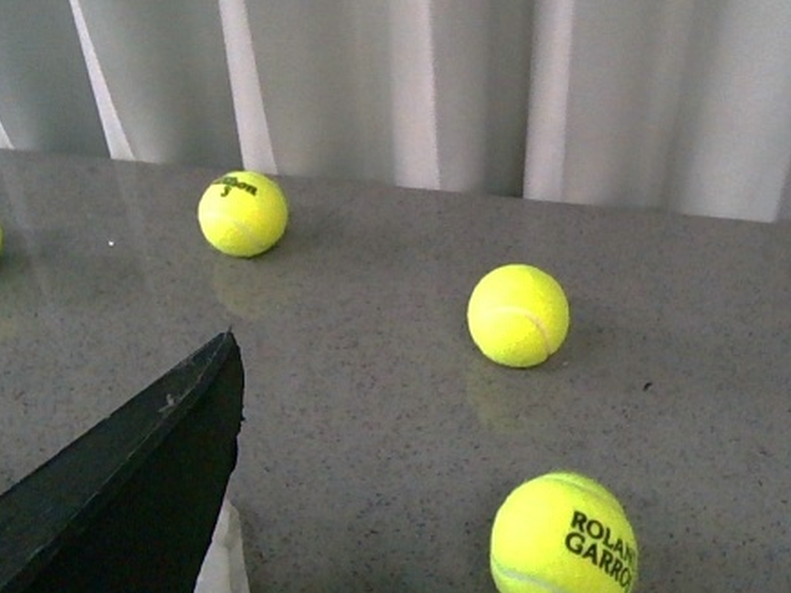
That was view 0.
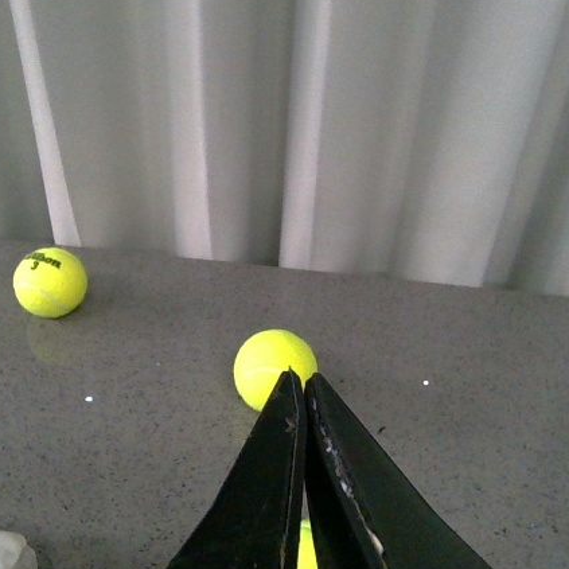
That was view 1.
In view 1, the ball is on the left.
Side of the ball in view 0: right.
